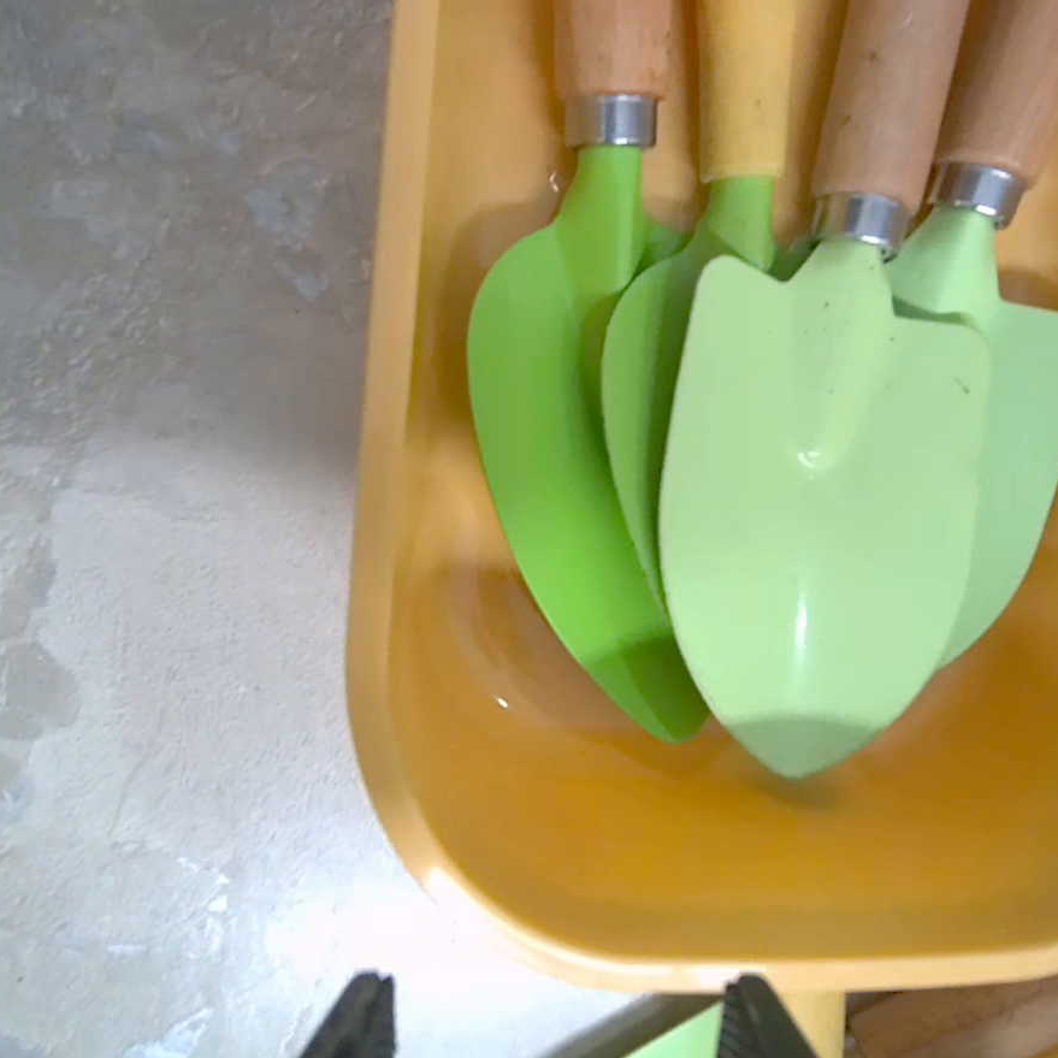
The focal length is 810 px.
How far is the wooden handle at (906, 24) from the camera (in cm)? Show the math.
True size ≈ 2.2 cm
Edge pixels: (846, 11), (960, 36)
Size in the image = √((960 − 846)² + (36 − 11)²) = 117 px
Distance = focal length × true size / size in the image = 810 × 2.2 / 117 = 15.2 cm
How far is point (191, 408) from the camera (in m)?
0.163
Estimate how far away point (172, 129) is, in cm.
15.6
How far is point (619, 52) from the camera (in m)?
0.148
